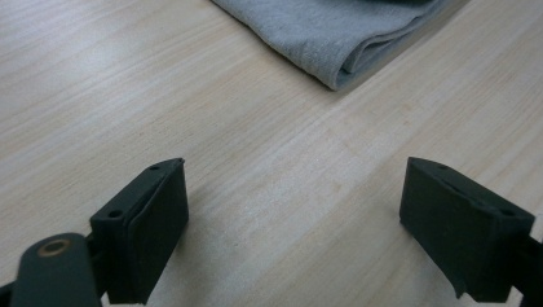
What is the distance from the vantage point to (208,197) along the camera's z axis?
0.355 ft

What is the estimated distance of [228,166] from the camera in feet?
0.38

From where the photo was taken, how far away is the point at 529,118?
12.9cm

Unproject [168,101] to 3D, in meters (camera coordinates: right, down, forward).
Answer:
(-0.048, -0.024, 0.131)

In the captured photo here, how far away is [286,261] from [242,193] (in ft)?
0.10

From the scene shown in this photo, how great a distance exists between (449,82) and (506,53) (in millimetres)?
44

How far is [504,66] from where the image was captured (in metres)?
0.15

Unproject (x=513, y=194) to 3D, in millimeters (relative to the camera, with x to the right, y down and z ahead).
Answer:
(97, 17, 110)

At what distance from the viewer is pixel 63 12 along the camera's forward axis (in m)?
0.16

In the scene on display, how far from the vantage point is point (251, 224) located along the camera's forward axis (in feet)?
0.34

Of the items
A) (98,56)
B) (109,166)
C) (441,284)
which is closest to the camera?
(441,284)

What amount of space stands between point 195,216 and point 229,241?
1.6 centimetres

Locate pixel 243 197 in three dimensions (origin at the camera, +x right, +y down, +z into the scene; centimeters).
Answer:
(-1.1, 1.7, 10.8)

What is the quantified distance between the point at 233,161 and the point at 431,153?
8.4 cm

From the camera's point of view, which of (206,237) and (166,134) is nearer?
(206,237)

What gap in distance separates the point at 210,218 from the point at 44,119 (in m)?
0.09

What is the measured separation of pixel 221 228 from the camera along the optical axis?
0.10 meters

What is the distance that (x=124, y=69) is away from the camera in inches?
5.55

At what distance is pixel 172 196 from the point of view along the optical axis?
78mm

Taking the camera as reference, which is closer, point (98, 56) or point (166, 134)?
point (166, 134)

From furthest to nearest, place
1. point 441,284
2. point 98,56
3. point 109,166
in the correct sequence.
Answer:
point 98,56, point 109,166, point 441,284

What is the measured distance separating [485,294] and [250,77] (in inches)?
4.70
